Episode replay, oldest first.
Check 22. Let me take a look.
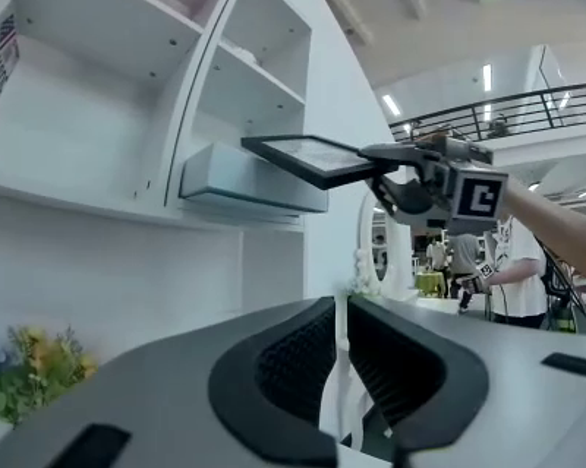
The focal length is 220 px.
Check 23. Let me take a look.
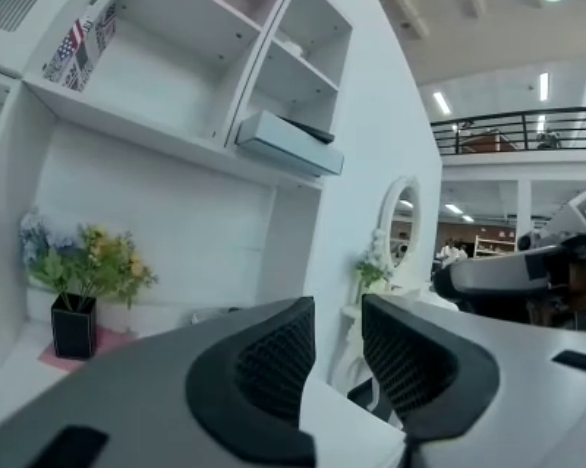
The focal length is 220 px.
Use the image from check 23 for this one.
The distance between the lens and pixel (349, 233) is four feet.
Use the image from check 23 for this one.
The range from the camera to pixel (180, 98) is two feet.
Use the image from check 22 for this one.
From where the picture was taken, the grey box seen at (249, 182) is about one foot away.
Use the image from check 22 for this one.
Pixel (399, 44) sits eleven feet from the camera.
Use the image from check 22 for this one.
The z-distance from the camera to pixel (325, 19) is three feet.
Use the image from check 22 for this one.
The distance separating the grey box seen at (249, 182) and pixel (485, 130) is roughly sixteen feet.
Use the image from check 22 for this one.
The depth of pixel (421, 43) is ten feet.
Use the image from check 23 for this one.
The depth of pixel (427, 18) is nine feet.
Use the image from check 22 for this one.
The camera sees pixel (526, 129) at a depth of eight feet.
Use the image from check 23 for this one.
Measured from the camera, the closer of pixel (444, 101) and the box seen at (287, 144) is the box seen at (287, 144).
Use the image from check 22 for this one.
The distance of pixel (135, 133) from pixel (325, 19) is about five feet.
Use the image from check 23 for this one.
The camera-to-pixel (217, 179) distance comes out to two feet.
